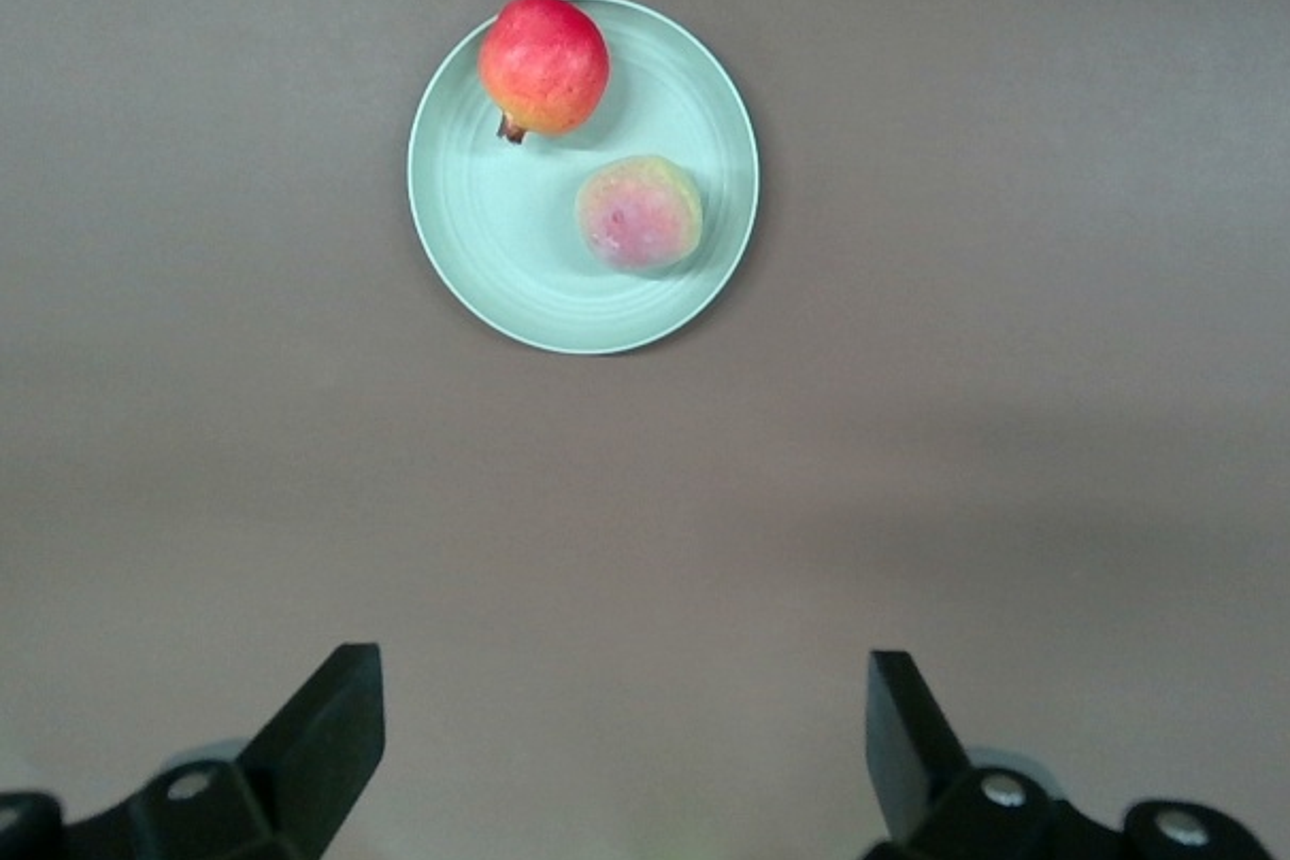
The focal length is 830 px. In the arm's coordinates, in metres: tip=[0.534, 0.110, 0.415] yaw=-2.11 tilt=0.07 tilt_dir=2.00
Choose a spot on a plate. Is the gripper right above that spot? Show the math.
Plate: pixel (494, 201)
Spot straight below the gripper: (688, 348)
Gap right in the picture: about -0.129 m
Gap up in the picture: about 0.101 m
Picture right, in the arm's axes = (cos(yaw), sin(yaw)) = (cos(-2.11), sin(-2.11)) = (-0.513, -0.858)
Picture up, in the arm's axes = (-sin(yaw), cos(yaw)) = (0.858, -0.513)
Move = gap right * picture right + gap up * picture up = -0.129 * (-0.513, -0.858) + 0.101 * (0.858, -0.513) = (0.153, 0.059) m
Target = tip + move = (0.534, 0.110) + (0.153, 0.059) = (0.687, 0.169) m
Length of the move = sqrt(0.153^2 + 0.059^2) = 0.164 m
Lined up (within 0.02 m)? 0.164 >= 0.02, so no
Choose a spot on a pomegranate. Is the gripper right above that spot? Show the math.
Pomegranate: pixel (541, 58)
Spot straight below the gripper: (688, 348)
Gap right in the picture: about -0.080 m
Gap up in the picture: about 0.179 m
Picture right, in the arm's axes = (cos(yaw), sin(yaw)) = (cos(-2.11), sin(-2.11)) = (-0.513, -0.858)
Picture up, in the arm's axes = (-sin(yaw), cos(yaw)) = (0.858, -0.513)
Move = gap right * picture right + gap up * picture up = -0.080 * (-0.513, -0.858) + 0.179 * (0.858, -0.513) = (0.195, -0.023) m
Target = tip + move = (0.534, 0.110) + (0.195, -0.023) = (0.729, 0.087) m
Length of the move = sqrt(0.195^2 + (-0.023)^2) = 0.196 m
Lined up (within 0.02 m)? 0.196 >= 0.02, so no
